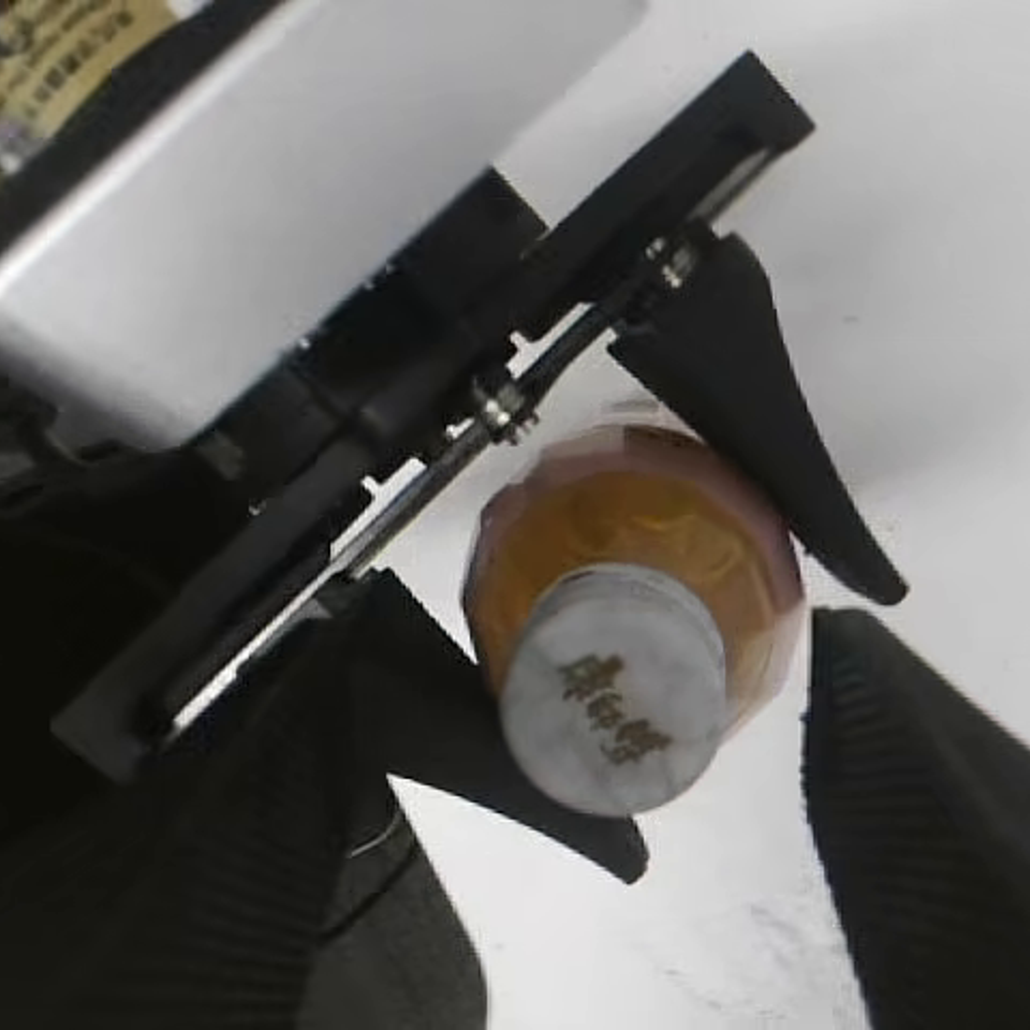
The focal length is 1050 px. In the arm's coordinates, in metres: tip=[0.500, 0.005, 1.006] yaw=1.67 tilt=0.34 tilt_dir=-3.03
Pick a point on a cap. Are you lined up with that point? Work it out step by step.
Cap: at (614, 713)
Going straight down, the gripper lands at: (585, 657)
Gap right in the image ≈ 0.003 m
Gap up in the image ≈ -0.007 m
Image right, in the arm's axes = (cos(yaw), sin(yaw)) = (cos(1.67), sin(1.67)) = (-0.099, 0.995)
Image up, in the arm's axes = (-sin(yaw), cos(yaw)) = (-0.995, -0.099)
Move = gap right * image right + gap up * image up = 0.003 * (-0.099, 0.995) + (-0.007) * (-0.995, -0.099) = (0.007, 0.004) m
New position = tip + move = (0.500, 0.005) + (0.007, 0.004) = (0.507, 0.009) m
Distance to move = sqrt(0.007^2 + 0.004^2) = 0.008 m
Lined up (within 0.02 m)? 0.008 < 0.02, so yes
